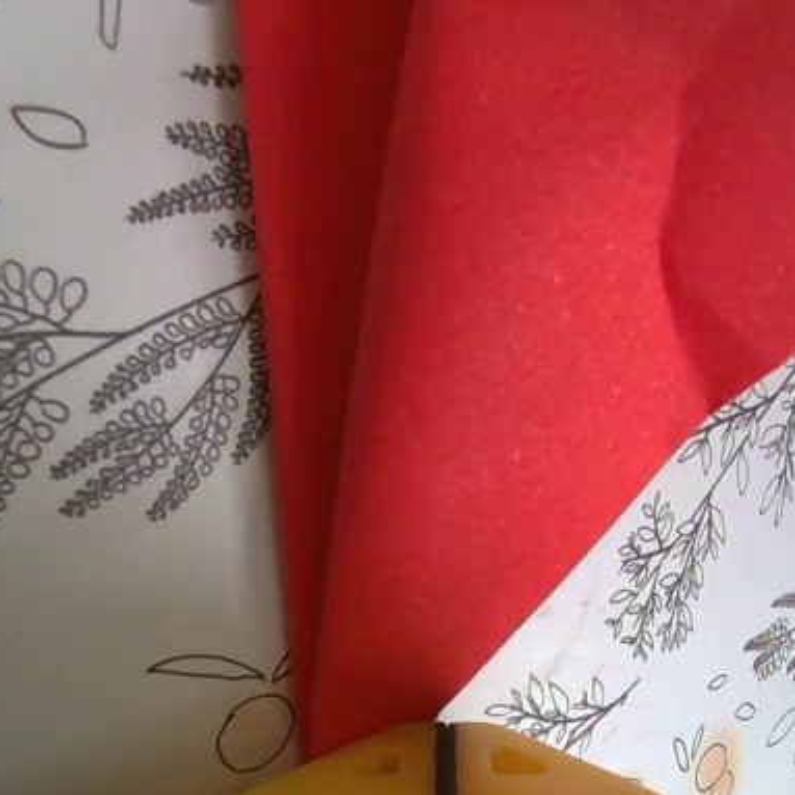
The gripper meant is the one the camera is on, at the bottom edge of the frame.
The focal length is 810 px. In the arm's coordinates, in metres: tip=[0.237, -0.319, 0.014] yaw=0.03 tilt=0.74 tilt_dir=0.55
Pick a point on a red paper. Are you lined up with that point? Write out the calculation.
Red paper: pixel (650, 173)
Where the gripper would land if lowered vertically: (428, 753)
Gap right in the image: about 0.005 m
Gap up in the image: about 0.062 m
Image right, in the arm's axes = (cos(yaw), sin(yaw)) = (cos(0.03), sin(0.03)) = (1.000, 0.030)
Image up, in the arm's axes = (-sin(yaw), cos(yaw)) = (-0.030, 1.000)
Move = gap right * image right + gap up * image up = 0.005 * (1.000, 0.030) + 0.062 * (-0.030, 1.000) = (0.003, 0.062) m
Target = tip + move = (0.237, -0.319) + (0.003, 0.062) = (0.240, -0.257) m
Distance to move = sqrt(0.003^2 + 0.062^2) = 0.062 m
Lined up (within 0.02 m)? 0.062 >= 0.02, so no
